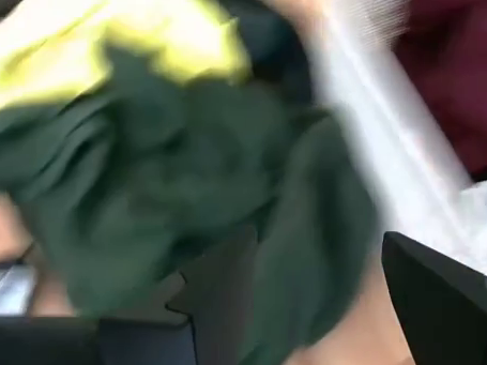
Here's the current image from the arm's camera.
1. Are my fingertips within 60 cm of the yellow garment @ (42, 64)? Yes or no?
Yes.
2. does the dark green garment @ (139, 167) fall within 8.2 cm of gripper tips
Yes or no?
No.
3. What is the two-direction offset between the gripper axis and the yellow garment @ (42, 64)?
22.7 cm left / 5.6 cm up.
